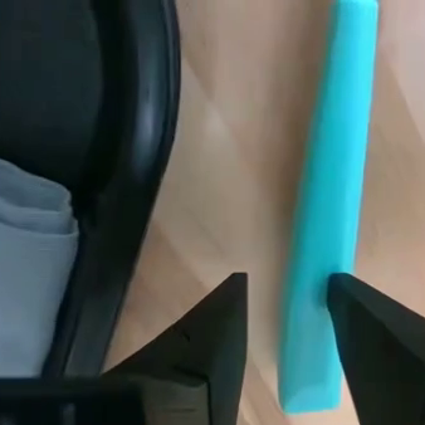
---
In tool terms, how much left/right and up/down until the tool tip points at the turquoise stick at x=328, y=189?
0.2 inches right and 1.2 inches up to line up with the turquoise stick at x=328, y=189.

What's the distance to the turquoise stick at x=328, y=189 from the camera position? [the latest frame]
Depth: 3.8 inches.

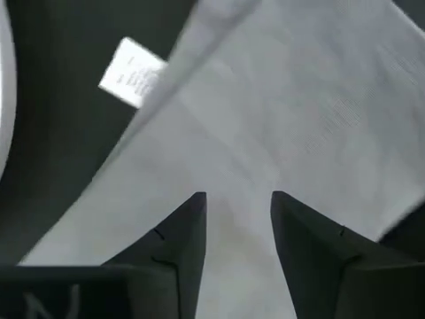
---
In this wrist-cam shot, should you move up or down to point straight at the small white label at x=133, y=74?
Head up to aim at the small white label at x=133, y=74.

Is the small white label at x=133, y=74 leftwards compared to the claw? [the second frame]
yes

